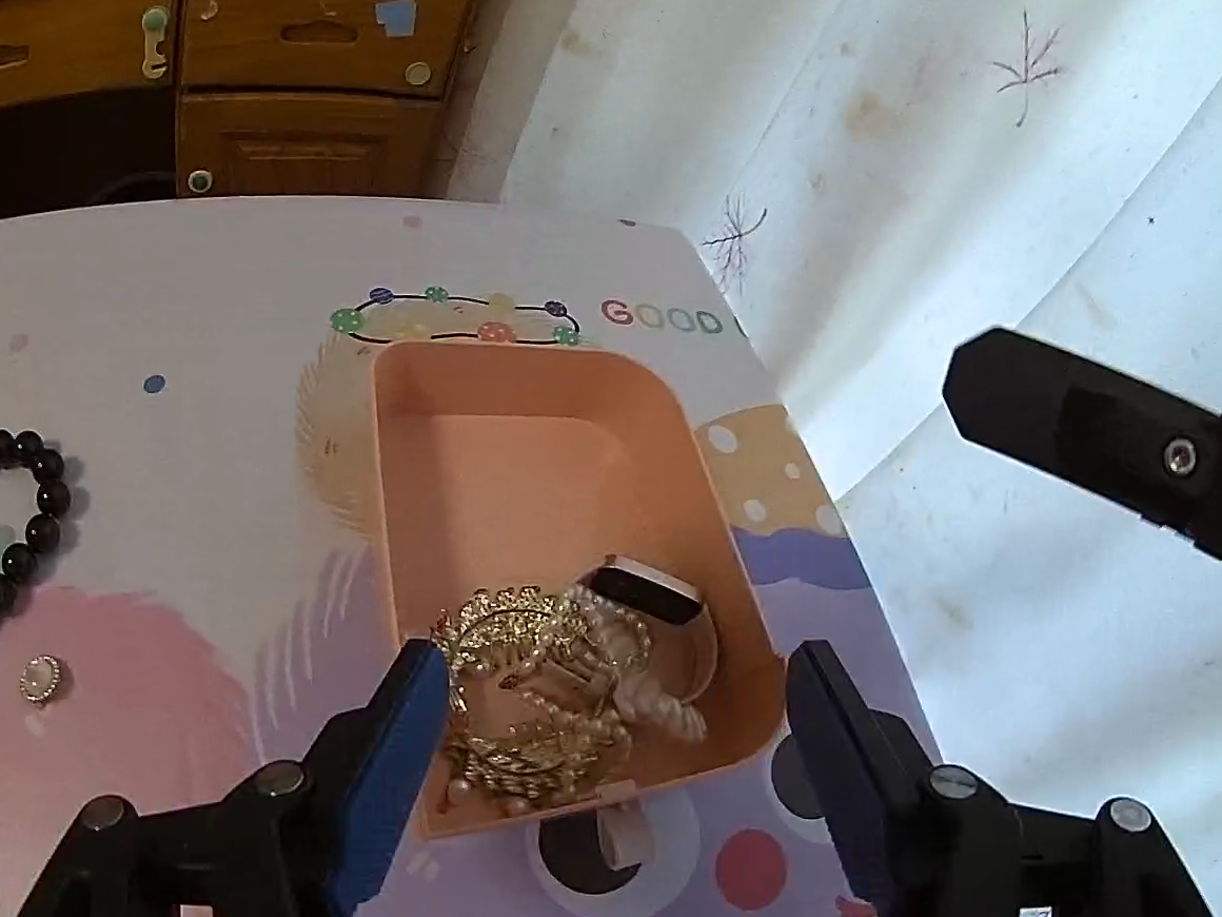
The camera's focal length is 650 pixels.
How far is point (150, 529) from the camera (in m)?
0.20
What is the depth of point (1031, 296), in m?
0.27
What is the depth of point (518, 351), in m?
0.26
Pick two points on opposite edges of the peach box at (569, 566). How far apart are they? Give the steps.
Actual span ≈ 13.0 cm
Edge pixels: (388, 594), (732, 542)
Span in the image = sqrt((732 - 388)^2 + (594 - 542)^2) = 348 px
